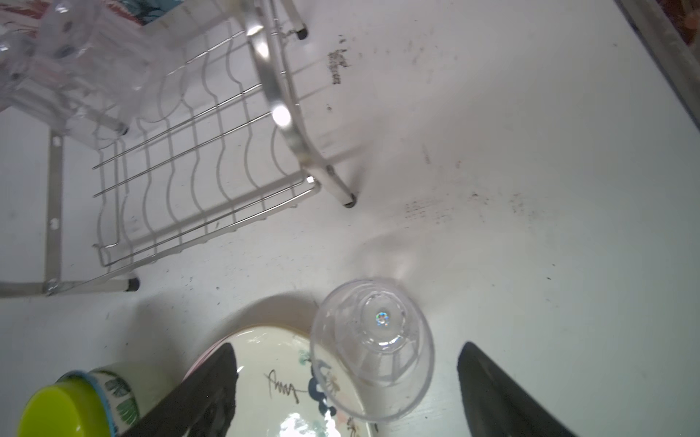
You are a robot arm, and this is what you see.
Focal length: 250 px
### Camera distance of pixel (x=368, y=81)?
0.297 meters

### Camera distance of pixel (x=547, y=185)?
0.235 meters

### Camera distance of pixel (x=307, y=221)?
0.285 meters

